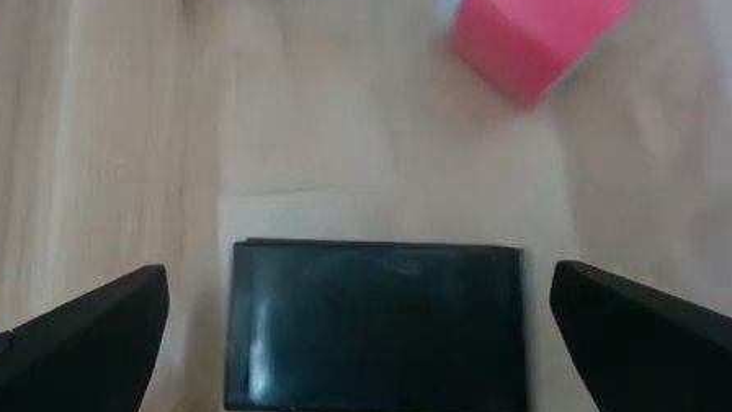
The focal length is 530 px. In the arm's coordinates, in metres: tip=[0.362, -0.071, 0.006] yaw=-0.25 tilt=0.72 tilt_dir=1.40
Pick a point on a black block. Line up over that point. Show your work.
Black block: at (376, 327)
Spot straight below the gripper: (367, 286)
Gap right in the image: about 0.002 m
Gap up in the image: about -0.008 m
Image right, in the arm's axes = (cos(yaw), sin(yaw)) = (cos(-0.25), sin(-0.25)) = (0.969, -0.247)
Image up, in the arm's axes = (-sin(yaw), cos(yaw)) = (0.247, 0.969)
Move = gap right * image right + gap up * image up = 0.002 * (0.969, -0.247) + (-0.008) * (0.247, 0.969) = (0.000, -0.008) m
Target = tip + move = (0.362, -0.071) + (0.000, -0.008) = (0.362, -0.079) m
Distance to move = sqrt(0.000^2 + (-0.008)^2) = 0.008 m
Already lined up (within 0.02 m)? 0.008 < 0.02, so yes
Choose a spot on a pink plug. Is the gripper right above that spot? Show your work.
Pink plug: at (536, 0)
Spot straight below the gripper: (367, 286)
Gap right in the image: about 0.039 m
Gap up in the image: about 0.060 m
Image right, in the arm's axes = (cos(yaw), sin(yaw)) = (cos(-0.25), sin(-0.25)) = (0.969, -0.247)
Image up, in the arm's axes = (-sin(yaw), cos(yaw)) = (0.247, 0.969)
Move = gap right * image right + gap up * image up = 0.039 * (0.969, -0.247) + 0.060 * (0.247, 0.969) = (0.053, 0.049) m
Target = tip + move = (0.362, -0.071) + (0.053, 0.049) = (0.415, -0.022) m
Distance to move = sqrt(0.053^2 + 0.049^2) = 0.072 m
Lined up (within 0.02 m)? 0.072 >= 0.02, so no
